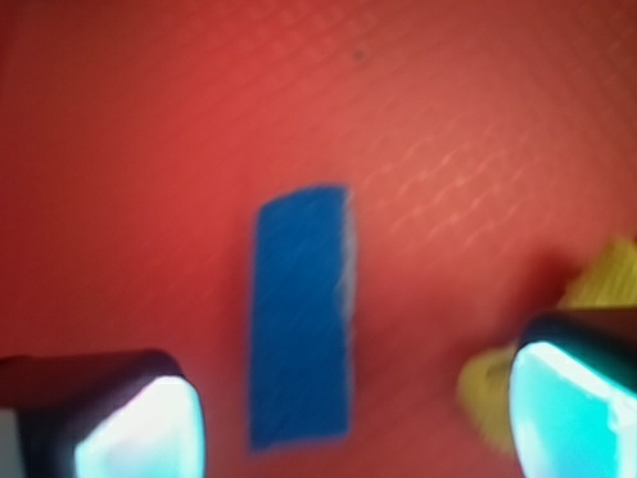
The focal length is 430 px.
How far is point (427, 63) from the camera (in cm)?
13.4
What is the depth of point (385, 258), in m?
0.13
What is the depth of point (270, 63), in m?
0.14
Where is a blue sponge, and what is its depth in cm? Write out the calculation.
Position in the image: (301, 316)
Edge pixels: (297, 444), (306, 188)
Span in pixels = sqrt((306 - 297)**2 + (444 - 188)**2) = 256 px
True span ~ 6.8 cm
Distance = focal length * true span / span in pixels = 430 * 6.8 / 256 = 11.4 cm
